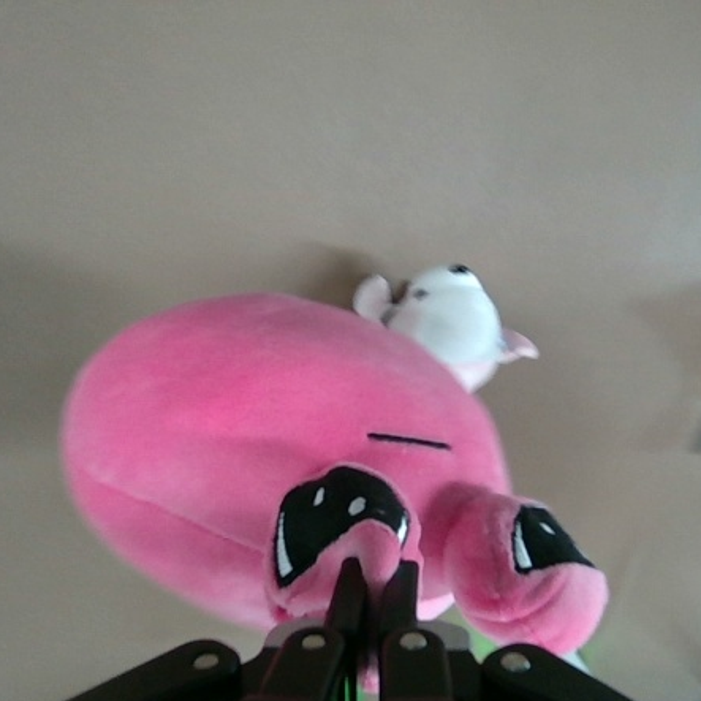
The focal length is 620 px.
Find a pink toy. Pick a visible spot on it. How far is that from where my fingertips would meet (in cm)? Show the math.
Where the fingertips would meet: at (377, 618), depth ≈ 16.4 cm
Pink toy: at (258, 439), depth ≈ 20.5 cm
Forward = object depth - fingertip depth = 20.5 - 16.4 = 4.1 cm
Right of the fingertips ≈ -4.2 cm
Down from the fingertips ≈ -4.5 cm
Distance = √(forward² + right² + down²) = √(4.1² + (-4.2)² + (-4.5)²) = 7.4 cm
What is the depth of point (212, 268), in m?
0.534
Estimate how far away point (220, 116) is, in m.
0.494
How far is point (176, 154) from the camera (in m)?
0.489
